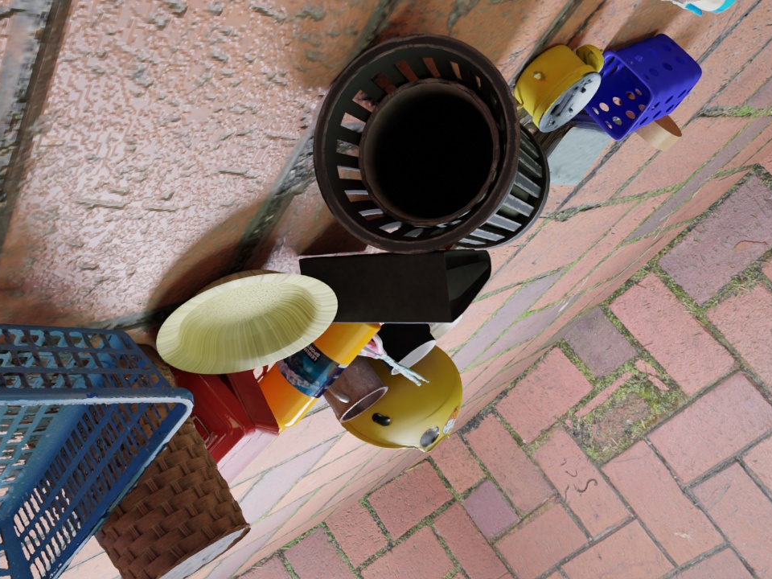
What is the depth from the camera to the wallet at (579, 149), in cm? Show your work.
Opposite edges: (549, 169), (611, 138)
Real size across the line of sight ≈ 9.3 cm
Size in the image = √((611 - 549)² + (169 - 138)²) = 69 px
Focal length ≈ 740 px
Depth = focal length · real size / size in the image = 740 · 9.3 / 69 = 99.7 cm
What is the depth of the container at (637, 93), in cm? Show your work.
Opposite edges: (665, 34), (617, 140)
Real size across the line of sight ≈ 14.4 cm
Size in the image = √((665 - 617)² + (140 - 34)²) = 116 px
Depth = focal length · real size / size in the image = 740 · 14.4 / 116 = 91.9 cm
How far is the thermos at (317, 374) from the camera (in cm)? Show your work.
Opposite edges: (376, 323), (279, 430)
Real size across the line of sight ≈ 19.2 cm
Size in the image = √((376 - 279)² + (430 - 323)²) = 144 px
Depth = focal length · real size / size in the image = 740 · 19.2 / 144 = 98.7 cm
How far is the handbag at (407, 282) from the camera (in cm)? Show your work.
Opposite edges: (300, 273), (491, 264)
Real size across the line of sight ≈ 22.0 cm
Size in the image = √((491 - 300)² + (273 - 264)²) = 191 px
Depth = focal length · real size / size in the image = 740 · 22.0 / 191 = 85.2 cm
